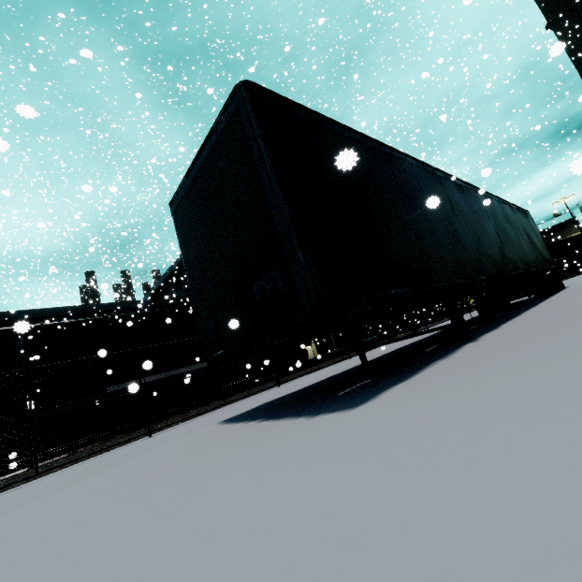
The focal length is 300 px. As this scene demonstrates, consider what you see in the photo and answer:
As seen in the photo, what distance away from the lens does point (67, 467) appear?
614 centimetres

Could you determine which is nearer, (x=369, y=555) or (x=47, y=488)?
(x=369, y=555)

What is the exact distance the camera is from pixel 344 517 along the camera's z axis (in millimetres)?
1040

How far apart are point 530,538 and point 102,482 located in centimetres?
343

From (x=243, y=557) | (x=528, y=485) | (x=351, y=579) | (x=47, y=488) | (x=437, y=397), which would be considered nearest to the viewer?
(x=351, y=579)

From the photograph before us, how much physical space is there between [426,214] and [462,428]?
4.74 meters

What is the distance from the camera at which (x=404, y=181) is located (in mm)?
5360

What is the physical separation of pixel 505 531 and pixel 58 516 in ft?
9.26

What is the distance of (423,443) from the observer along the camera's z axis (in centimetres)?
145

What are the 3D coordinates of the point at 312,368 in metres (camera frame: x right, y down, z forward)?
(0.86, 3.19, 12.38)

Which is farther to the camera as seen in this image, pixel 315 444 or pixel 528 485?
pixel 315 444

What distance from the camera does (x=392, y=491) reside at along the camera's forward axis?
1.11 metres

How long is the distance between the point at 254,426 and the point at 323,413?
34.7 inches

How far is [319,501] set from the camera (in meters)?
1.20

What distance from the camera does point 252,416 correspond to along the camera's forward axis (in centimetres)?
402

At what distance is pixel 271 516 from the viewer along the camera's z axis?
121cm

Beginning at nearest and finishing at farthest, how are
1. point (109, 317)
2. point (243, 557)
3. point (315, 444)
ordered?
point (243, 557) → point (315, 444) → point (109, 317)

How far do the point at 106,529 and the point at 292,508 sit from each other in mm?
1180

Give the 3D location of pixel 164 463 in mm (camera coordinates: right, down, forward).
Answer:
(-1197, 1628, 2833)

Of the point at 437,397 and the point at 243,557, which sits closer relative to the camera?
the point at 243,557

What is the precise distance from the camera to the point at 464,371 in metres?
2.70

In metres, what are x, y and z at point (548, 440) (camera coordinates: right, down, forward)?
(0.97, 0.56, 1.12)

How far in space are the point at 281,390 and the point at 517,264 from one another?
7.90 metres
